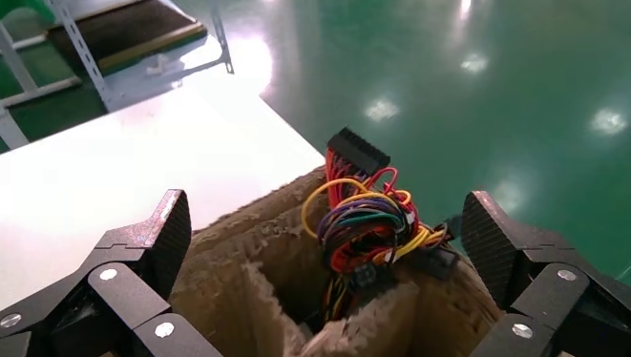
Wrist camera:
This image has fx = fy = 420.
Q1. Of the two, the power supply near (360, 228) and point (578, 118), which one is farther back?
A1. point (578, 118)

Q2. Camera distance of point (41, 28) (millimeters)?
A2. 2839 millimeters

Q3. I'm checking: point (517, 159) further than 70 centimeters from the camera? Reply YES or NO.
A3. YES

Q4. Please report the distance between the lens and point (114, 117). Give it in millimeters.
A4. 855 millimeters

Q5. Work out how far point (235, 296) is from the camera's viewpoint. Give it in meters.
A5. 0.297 meters

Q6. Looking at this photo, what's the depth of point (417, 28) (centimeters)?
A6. 246.4 centimeters

